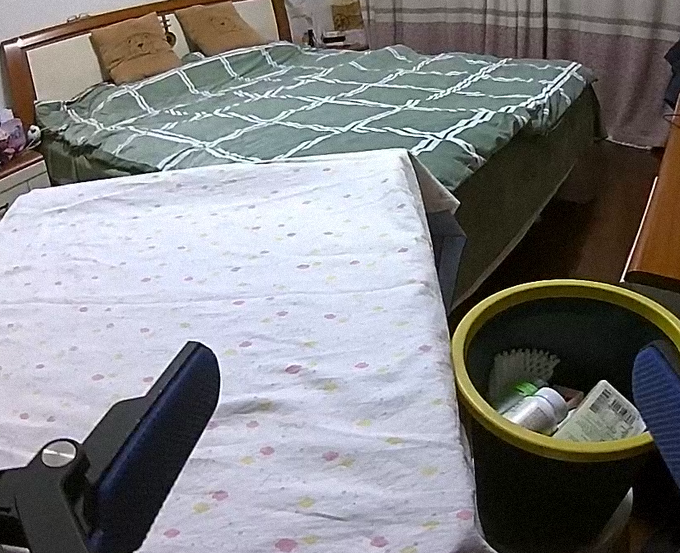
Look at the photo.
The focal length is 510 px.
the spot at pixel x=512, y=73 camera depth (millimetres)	1968
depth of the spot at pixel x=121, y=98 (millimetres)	2116
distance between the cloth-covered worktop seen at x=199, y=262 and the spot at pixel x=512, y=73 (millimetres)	1887
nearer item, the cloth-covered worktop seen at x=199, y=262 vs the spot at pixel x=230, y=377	spot at pixel x=230, y=377
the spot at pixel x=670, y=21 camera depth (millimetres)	2184
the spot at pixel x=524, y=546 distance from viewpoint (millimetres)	501
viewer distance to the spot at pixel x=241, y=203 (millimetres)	653
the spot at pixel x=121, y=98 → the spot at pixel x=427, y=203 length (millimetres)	1932
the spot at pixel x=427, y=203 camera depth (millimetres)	745
